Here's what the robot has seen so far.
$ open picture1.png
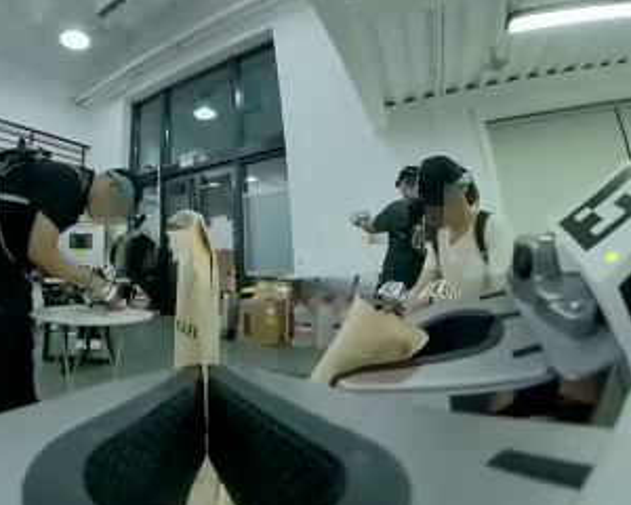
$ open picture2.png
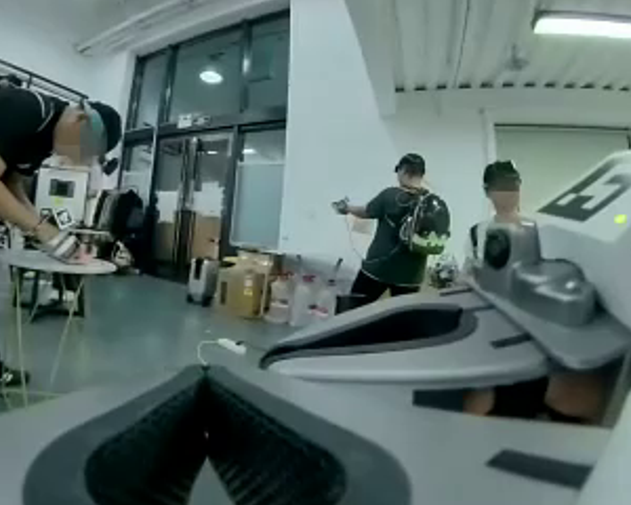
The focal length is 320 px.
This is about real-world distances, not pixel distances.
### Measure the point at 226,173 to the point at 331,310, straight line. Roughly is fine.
2.2 m

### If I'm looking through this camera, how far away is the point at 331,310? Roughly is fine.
2.9 m

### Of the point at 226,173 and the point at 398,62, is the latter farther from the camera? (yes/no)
no

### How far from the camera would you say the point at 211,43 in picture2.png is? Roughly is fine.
3.9 m

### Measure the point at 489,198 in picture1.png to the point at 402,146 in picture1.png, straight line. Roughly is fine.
1.0 m

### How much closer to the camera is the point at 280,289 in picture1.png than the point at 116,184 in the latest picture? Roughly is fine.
0.7 m

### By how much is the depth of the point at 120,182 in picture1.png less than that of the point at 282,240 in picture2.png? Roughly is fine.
2.4 m

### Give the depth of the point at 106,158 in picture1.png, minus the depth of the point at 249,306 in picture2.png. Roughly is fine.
1.3 m

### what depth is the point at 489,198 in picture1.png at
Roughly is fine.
3.1 m

